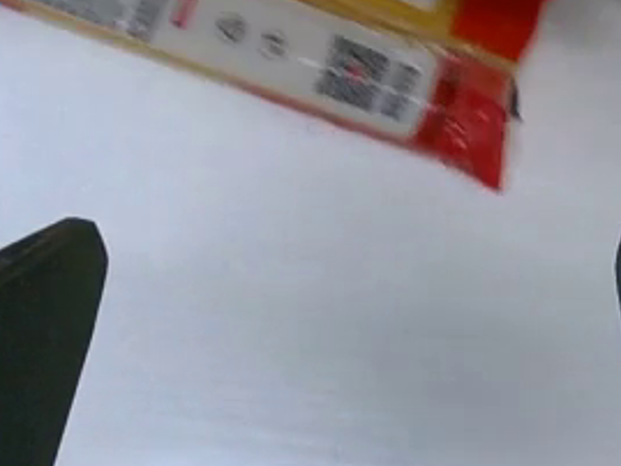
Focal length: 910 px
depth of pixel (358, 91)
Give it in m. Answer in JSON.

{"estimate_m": 0.329}

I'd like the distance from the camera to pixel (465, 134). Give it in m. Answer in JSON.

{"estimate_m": 0.343}

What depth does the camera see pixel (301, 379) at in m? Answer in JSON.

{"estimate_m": 0.352}

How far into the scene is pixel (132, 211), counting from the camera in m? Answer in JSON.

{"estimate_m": 0.332}

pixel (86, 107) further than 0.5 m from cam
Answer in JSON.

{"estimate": false}

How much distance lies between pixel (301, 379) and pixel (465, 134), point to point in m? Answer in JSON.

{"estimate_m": 0.111}

